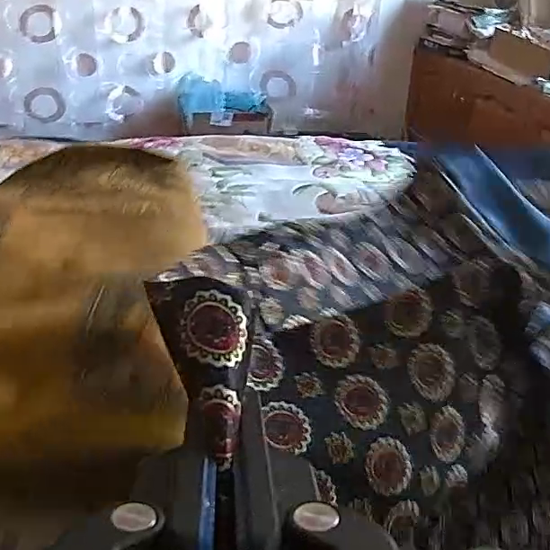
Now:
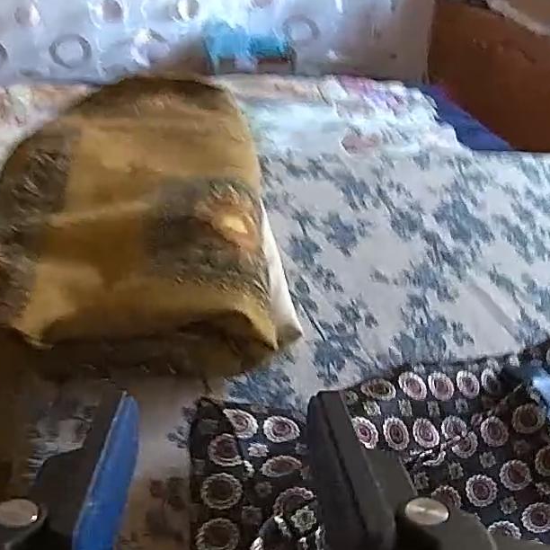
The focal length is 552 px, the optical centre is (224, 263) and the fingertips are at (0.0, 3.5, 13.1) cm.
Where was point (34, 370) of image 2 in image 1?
out of view
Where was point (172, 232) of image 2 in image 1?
[96, 348]
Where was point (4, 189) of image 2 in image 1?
out of view
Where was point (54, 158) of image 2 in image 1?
out of view
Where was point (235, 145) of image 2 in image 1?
[182, 229]
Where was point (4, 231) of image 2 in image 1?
out of view
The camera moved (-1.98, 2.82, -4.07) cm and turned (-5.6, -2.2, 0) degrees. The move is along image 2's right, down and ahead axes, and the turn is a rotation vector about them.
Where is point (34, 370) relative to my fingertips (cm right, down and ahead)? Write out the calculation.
Same point in image 1: out of view, so can't triangulate
Estimated depth ≈ 26.2 cm
Right of the camera ≈ -9.5 cm
Down from the camera ≈ 5.4 cm
Offset = (right, down, depth) - fingertips = (-9.5, 5.4, 26.2) - (0.0, 3.5, 13.1) = (-9.5, 1.9, 13.1) cm
Between the fingers? no
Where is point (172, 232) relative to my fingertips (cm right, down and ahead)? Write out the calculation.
Same point in image 1: (96, 348)
Lens distortion: small
Corrected for the turn = (96, 348) rotated by (5.6, 2.2, 0) degrees = (119, 293)
Shift in y = 293 - 232 = 61 px
Pixels from centre = 293 - 263 = 30 px
Depth = (focal length * move down - pixels from centre * move ahead) / shift = (552 * 2.82 - 30 * (-4.07)) / 61 = (1556.64 - (-122.1)) / 61 = 1678.74 / 61 = 27.5 cm
Right of the camera = (x - centre x) * depth / focal length = (172 - 224) * 27.5 / 552 = -2.6 cm
Down from the camera = (y - centre y) * depth / focal length = (232 - 263) * 27.5 / 552 = -1.5 cm
Offset = (right, down, depth) - fingertips = (-2.6, -1.5, 27.5) - (0.0, 3.5, 13.1) = (-2.6, -5.0, 14.4) cm
Between the fingers? no
